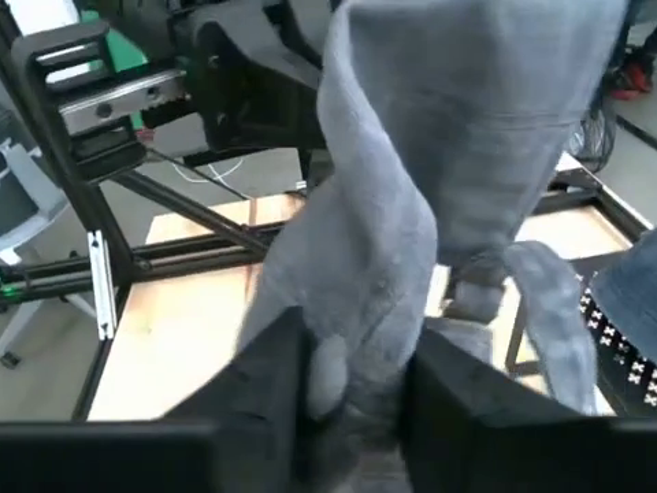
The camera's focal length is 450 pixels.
The estimated depth of point (225, 281) from the camera is 67 centimeters.
In this image, the depth of point (149, 293) is roughly 66 centimeters.
Relative to the camera, point (487, 62) sits at a depth of 9 centimeters.
As far as I can tell, point (279, 126) is 18 centimeters from the camera.
The distance of point (487, 62) from point (279, 126) is about 10 centimeters.
The Euclidean distance from point (225, 281) to point (385, 88) measures 60 centimeters.
Out of point (311, 128) and point (385, 88), closest to the camera is point (385, 88).
